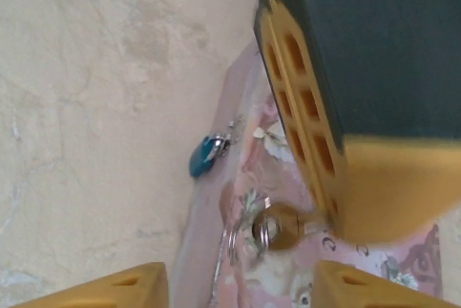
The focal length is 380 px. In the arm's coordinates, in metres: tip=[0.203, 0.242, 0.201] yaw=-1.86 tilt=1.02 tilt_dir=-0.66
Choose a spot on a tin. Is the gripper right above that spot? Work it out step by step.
Tin: pixel (267, 303)
Spot straight below the gripper: (98, 305)
Error right in the picture ≈ 0.073 m
Error up in the picture ≈ 0.000 m
Picture right, in the arm's axes = (cos(yaw), sin(yaw)) = (cos(-1.86), sin(-1.86)) = (-0.285, -0.958)
Picture up, in the arm's axes = (-sin(yaw), cos(yaw)) = (0.958, -0.285)
Move = error right × picture right + error up × picture up = 0.073 × (-0.285, -0.958) + 0.000 × (0.958, -0.285) = (-0.021, -0.070) m
Target = tip + move = (0.203, 0.242) + (-0.021, -0.070) = (0.182, 0.172) m
Length of the move = √((-0.021)² + (-0.070)²) = 0.073 m
Lined up (within 0.02 m)? 0.073 ≥ 0.02, so no
